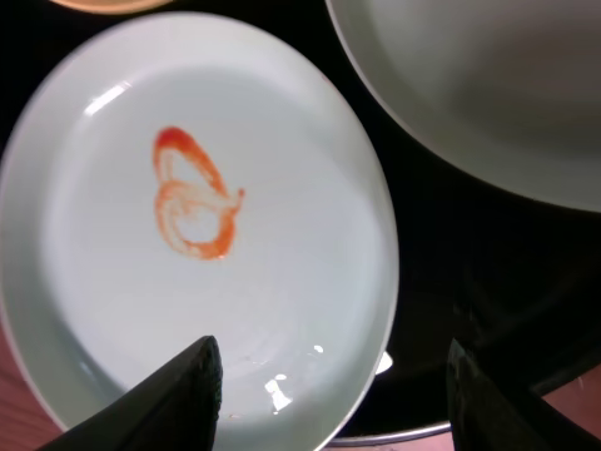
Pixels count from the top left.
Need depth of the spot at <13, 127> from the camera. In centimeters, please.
22.2 centimeters.

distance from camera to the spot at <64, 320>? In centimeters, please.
Looks like 20.6 centimeters.

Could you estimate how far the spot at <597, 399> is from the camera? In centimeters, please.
13.8 centimeters, roughly.

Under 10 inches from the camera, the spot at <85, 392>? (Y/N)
Y

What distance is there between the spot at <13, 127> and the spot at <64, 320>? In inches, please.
Around 4.1 inches, point to point.

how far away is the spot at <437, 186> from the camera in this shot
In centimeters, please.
It's about 14.5 centimeters away.

